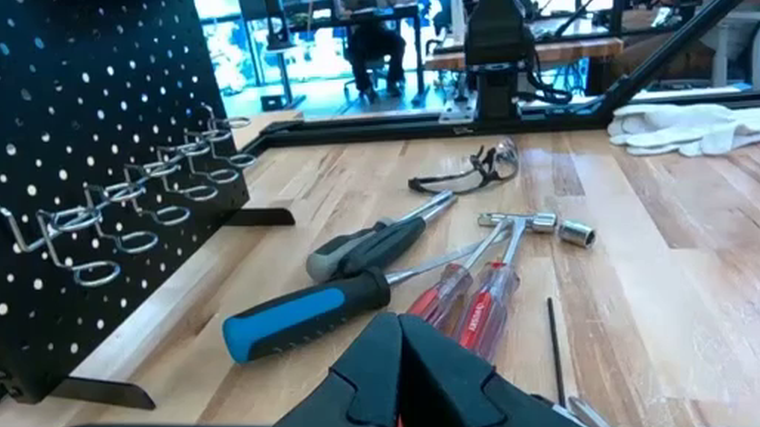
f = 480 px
Q1. Which direction along each gripper axis, and how far, to get the fingertips on the peg board seen at (48, 77)?
A1. Left 20.4cm, up 5.8cm, forward 22.3cm

Q2. Advance the TCP 43cm along its approach direction: would it remain short of the handle seen at (292, 319)?
A2. No

Q3. Should the hand be moved left or right to match up with the handle seen at (292, 319)?
A3. Left

